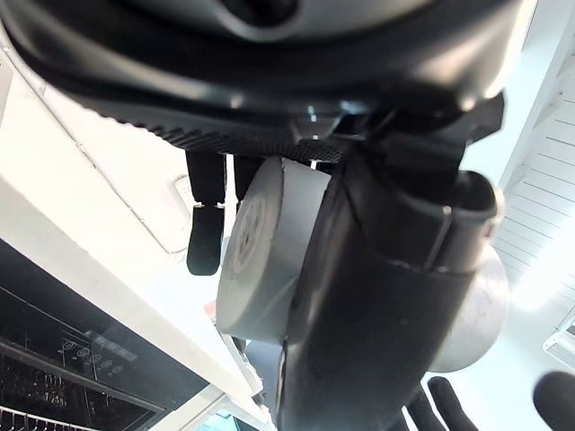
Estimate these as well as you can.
**Question:** How far is it from the spot at 269,313 over to the spot at 447,215? Measure in cm. Return JSON.
**Answer:** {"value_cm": 6.0}

**Question:** how far away is the spot at 380,171 from the spot at 100,164
Measure in cm. Return JSON.
**Answer:** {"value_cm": 90.7}

**Question:** From the camera's viewpoint, is the spot at 100,164 closer in than the spot at 236,323? Return JSON.
**Answer:** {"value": false}

**Question:** What's the 3D distance the spot at 236,323 to the spot at 273,127? Measure in cm. Return JSON.
**Answer:** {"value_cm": 6.7}

**Question:** What depth would a depth sensor at the camera report for the spot at 269,313? Measure in cm. Return JSON.
**Answer:** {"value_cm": 8.6}

**Question:** is the camera less than 2 centimeters away from the spot at 273,127
Return JSON.
**Answer:** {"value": false}

**Question:** Range to the spot at 447,215? Measure in cm. Return JSON.
**Answer:** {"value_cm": 4.6}

**Question:** I need to know which is nearer the camera, the spot at 380,171 or the spot at 556,373. Return JSON.
**Answer:** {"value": "spot at 380,171"}

